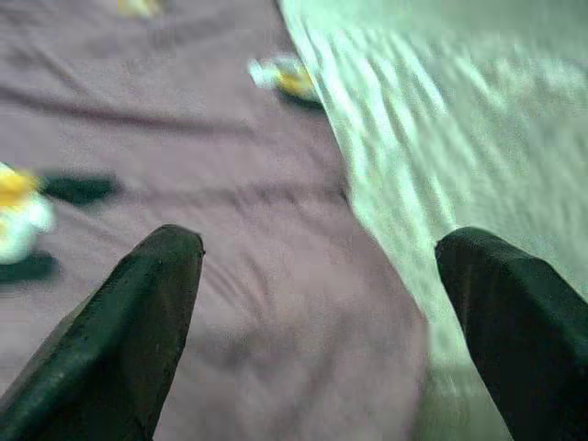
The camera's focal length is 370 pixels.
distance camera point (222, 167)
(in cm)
26.2

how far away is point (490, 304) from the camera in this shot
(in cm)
7.8

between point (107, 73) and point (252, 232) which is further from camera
point (107, 73)

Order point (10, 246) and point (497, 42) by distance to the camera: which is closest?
point (10, 246)

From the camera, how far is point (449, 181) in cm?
31.2

